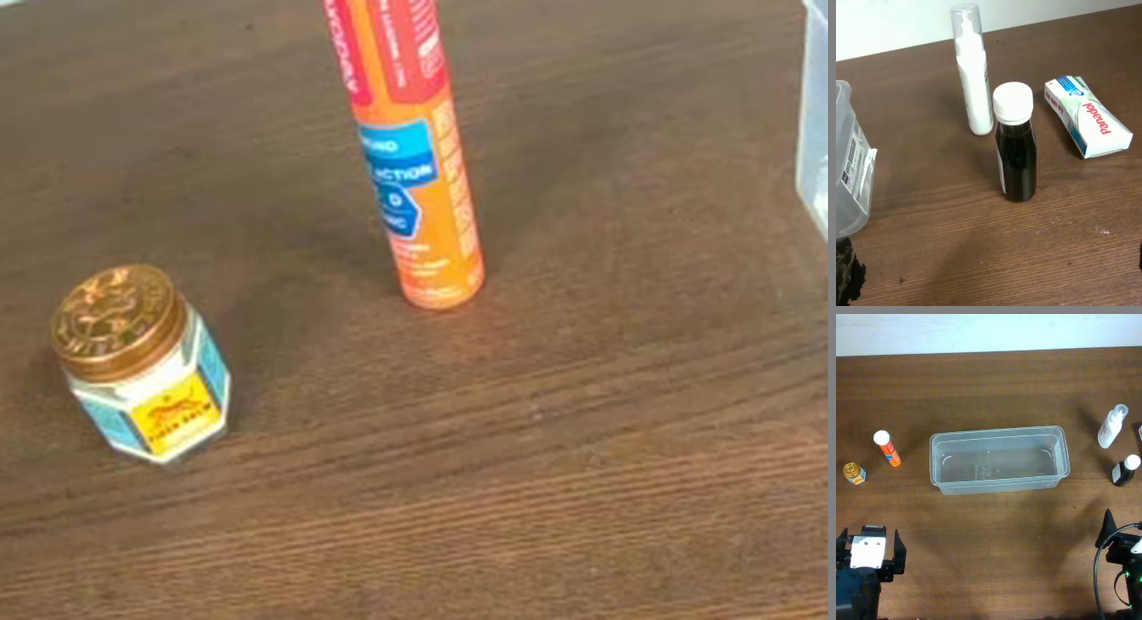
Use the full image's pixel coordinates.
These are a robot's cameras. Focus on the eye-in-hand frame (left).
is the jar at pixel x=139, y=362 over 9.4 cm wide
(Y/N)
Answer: N
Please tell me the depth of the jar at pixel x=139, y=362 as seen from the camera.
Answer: Roughly 263 mm.
